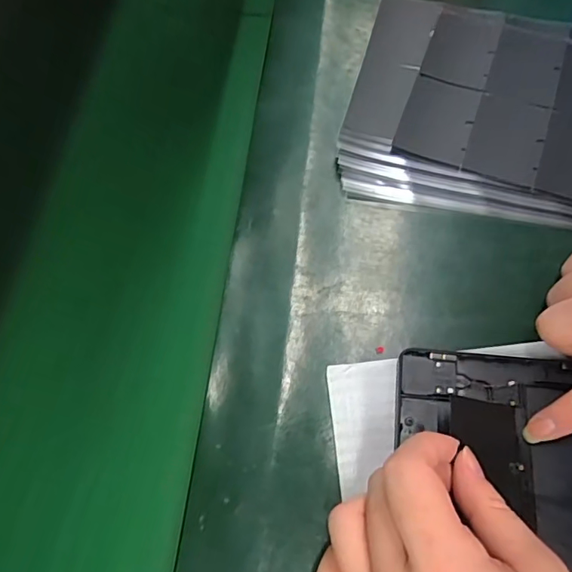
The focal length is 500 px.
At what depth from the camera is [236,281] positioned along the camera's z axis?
29.4 cm

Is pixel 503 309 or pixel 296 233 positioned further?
pixel 296 233

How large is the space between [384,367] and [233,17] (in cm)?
31.2

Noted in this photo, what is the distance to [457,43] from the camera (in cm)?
34.6

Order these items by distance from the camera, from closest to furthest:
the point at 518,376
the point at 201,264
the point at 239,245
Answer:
the point at 518,376, the point at 239,245, the point at 201,264

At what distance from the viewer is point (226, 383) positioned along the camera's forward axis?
271 millimetres

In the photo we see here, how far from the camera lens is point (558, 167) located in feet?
0.990

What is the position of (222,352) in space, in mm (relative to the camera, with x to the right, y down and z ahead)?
(-34, 37, 279)

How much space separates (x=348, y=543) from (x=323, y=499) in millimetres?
37

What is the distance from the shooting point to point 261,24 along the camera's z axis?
40.0 cm

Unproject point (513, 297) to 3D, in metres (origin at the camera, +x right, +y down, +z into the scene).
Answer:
(0.133, 0.007, 0.282)

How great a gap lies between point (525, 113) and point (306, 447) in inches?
10.10

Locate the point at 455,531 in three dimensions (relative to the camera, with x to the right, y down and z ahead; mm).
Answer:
(60, 86, 169)

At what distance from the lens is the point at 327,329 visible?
281mm

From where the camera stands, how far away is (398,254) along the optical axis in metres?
0.300

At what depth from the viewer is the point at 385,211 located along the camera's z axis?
31.2cm

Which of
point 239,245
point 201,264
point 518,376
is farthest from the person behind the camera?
point 201,264

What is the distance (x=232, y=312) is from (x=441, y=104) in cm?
19.5

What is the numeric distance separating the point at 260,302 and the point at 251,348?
1.07 inches

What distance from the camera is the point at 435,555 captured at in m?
0.164

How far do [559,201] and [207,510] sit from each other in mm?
266

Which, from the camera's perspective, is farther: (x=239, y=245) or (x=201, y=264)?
(x=201, y=264)

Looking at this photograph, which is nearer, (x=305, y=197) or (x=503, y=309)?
(x=503, y=309)
